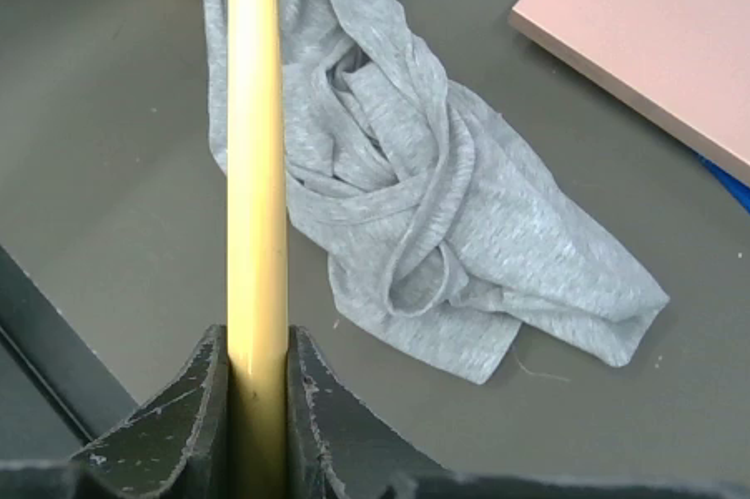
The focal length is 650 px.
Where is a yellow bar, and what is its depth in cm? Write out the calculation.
Location: (255, 175)
Opposite edges: (228, 246), (285, 246)
Span in pixels = 285 - 228 = 57 px
Physical span ≈ 1.1 cm
Distance = focal length * physical span / span in pixels = 650 * 1.1 / 57 = 12.5 cm
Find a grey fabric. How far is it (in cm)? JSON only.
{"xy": [454, 242], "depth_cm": 35.5}
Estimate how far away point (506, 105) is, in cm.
44.2
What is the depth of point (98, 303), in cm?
43.2
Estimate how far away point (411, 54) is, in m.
0.361
